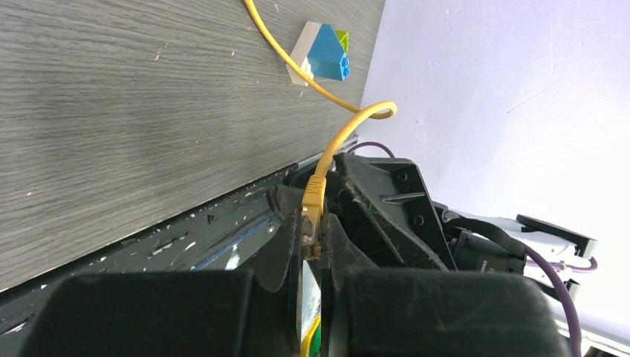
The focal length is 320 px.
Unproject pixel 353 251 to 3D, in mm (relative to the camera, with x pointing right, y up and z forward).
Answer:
(11, -21, 94)

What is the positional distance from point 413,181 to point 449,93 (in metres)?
0.57

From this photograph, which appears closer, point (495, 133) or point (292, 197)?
point (292, 197)

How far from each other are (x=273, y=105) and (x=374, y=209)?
222 millimetres

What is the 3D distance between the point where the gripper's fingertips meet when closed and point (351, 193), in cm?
2.5

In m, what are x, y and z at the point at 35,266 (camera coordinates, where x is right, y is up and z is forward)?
(-0.143, -0.044, 0.163)

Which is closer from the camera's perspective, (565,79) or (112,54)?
(112,54)

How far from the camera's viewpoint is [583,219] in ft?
2.18

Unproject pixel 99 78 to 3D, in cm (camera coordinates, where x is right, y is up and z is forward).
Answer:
(-11.2, 5.3, 16.5)

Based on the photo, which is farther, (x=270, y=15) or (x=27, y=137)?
(x=270, y=15)

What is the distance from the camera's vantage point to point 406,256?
17.6 centimetres

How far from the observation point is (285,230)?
11.4 cm

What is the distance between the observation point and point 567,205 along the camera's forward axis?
66.9 cm

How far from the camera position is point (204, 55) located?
0.754 feet

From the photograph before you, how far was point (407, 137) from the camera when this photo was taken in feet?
2.44

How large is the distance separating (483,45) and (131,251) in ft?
2.35

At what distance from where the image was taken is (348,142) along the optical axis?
72.1 cm

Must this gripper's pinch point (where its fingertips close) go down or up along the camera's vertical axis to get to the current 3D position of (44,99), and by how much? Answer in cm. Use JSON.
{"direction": "up", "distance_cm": 5.5}

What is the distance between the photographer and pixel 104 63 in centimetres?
16.4

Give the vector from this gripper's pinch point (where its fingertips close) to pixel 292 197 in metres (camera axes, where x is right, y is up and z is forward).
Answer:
(-0.010, 0.008, 0.033)

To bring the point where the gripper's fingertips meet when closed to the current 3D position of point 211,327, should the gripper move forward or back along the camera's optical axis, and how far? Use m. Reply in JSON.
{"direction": "back", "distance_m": 0.114}

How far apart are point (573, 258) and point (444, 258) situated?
323 millimetres

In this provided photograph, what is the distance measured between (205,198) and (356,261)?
0.22 m

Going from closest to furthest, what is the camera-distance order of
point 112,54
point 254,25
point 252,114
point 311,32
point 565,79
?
1. point 112,54
2. point 254,25
3. point 252,114
4. point 311,32
5. point 565,79

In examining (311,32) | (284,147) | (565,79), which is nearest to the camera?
(311,32)

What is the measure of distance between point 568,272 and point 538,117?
1.222 feet

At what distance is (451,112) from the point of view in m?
0.70
